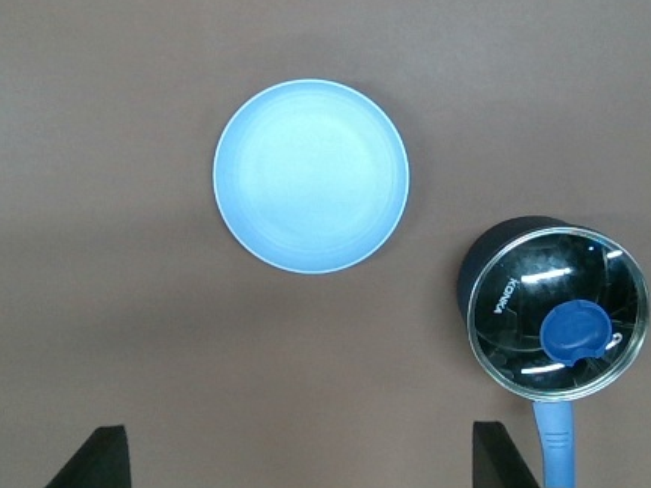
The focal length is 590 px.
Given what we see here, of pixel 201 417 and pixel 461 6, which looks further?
pixel 201 417

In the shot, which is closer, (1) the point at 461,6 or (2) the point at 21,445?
(1) the point at 461,6

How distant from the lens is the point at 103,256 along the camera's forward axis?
642mm

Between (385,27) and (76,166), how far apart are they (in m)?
0.36

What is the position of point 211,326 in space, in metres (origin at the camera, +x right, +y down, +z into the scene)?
(-0.125, 0.090, 0.652)

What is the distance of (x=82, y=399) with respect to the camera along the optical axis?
677mm

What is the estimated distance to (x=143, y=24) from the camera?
23.26 inches

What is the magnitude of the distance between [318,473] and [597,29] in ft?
1.86

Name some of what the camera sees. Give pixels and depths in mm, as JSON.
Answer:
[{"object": "blue plate", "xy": [311, 175], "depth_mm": 615}]

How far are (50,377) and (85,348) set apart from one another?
0.182 ft

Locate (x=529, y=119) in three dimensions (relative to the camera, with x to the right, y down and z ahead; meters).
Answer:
(0.211, -0.128, 0.591)

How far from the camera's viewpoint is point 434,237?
62.4 centimetres

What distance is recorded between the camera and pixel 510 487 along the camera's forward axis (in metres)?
0.12

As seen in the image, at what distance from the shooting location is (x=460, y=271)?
2.025 feet

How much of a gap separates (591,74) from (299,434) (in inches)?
19.69

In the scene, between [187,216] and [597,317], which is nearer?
[597,317]

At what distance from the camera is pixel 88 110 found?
2.001ft

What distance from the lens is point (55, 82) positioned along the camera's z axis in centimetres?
60.5
